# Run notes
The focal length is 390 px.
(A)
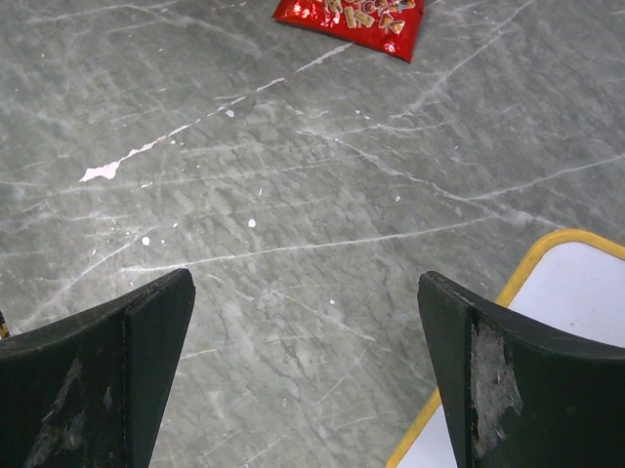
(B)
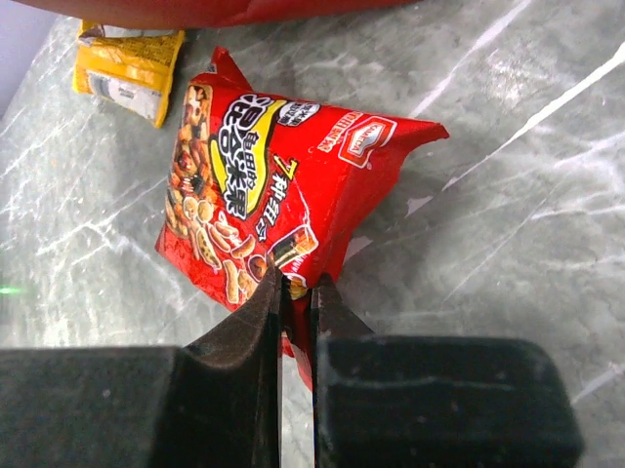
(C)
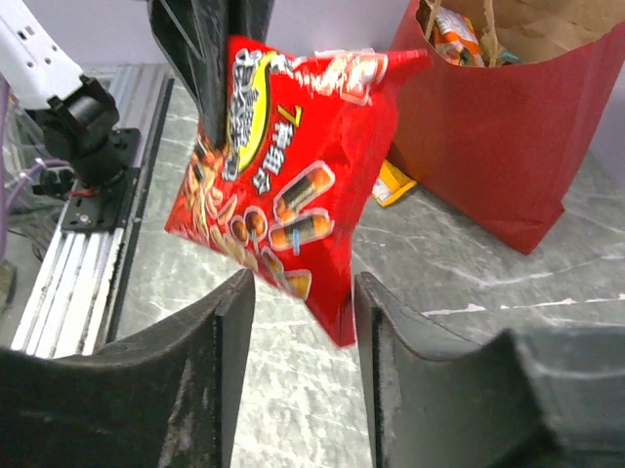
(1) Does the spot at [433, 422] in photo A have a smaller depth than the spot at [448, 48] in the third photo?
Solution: yep
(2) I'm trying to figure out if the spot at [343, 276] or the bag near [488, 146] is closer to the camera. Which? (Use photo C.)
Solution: the spot at [343, 276]
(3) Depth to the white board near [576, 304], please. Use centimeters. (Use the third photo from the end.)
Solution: 19.6cm
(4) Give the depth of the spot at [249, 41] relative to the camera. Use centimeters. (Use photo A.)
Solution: 38.7cm
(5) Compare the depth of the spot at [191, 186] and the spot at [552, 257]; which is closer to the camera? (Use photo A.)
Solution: the spot at [552, 257]
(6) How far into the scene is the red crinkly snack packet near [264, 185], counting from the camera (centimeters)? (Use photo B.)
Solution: 13.9cm
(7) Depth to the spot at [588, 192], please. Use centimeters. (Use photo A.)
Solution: 34.1cm
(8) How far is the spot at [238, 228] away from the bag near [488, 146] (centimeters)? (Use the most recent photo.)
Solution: 34.1cm
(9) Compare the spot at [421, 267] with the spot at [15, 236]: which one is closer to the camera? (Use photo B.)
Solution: the spot at [421, 267]
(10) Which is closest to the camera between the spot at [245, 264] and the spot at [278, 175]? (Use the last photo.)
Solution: the spot at [278, 175]
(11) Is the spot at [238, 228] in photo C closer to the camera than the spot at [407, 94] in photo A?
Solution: yep
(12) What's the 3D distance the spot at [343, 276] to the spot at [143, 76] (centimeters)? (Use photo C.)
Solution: 73.4cm
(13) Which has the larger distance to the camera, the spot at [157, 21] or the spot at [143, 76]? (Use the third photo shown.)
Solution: the spot at [143, 76]
